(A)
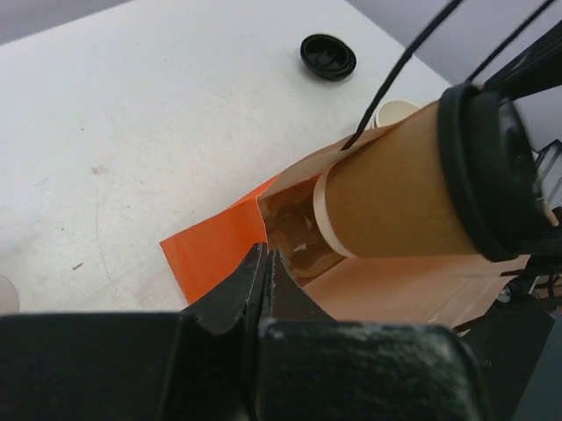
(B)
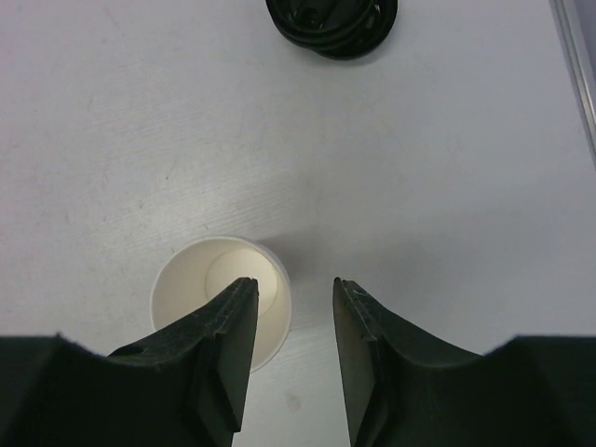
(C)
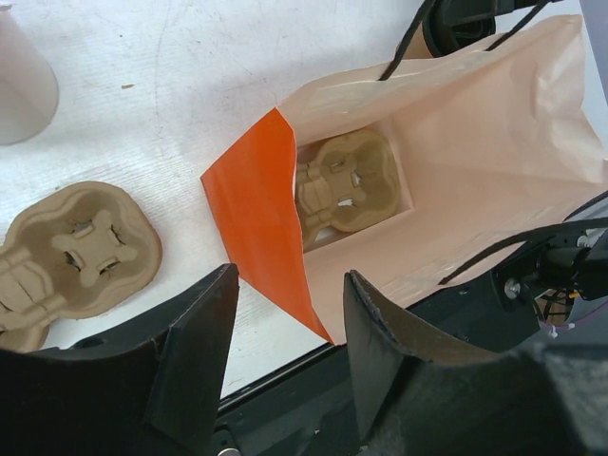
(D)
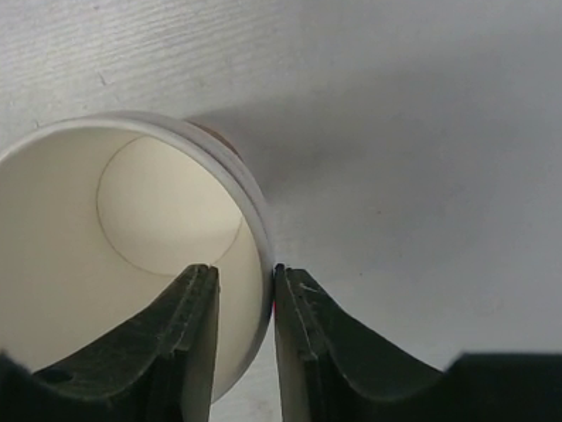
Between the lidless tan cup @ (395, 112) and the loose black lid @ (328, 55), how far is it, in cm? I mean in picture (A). 20.3
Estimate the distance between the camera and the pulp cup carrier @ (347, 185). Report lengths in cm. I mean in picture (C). 41.9
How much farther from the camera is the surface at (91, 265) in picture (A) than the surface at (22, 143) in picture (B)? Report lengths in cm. 5.4
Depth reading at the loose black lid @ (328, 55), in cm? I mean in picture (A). 61.0
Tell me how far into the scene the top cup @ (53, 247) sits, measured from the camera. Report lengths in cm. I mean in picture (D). 18.8
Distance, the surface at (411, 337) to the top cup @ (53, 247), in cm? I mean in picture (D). 17.7
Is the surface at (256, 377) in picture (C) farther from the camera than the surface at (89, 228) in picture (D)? Yep
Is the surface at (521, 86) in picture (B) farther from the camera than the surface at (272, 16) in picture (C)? Nope
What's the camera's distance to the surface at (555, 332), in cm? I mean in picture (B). 34.1
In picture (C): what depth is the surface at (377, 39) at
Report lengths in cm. 47.9
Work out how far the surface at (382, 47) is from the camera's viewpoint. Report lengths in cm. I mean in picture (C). 48.2
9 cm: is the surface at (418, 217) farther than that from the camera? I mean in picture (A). Yep
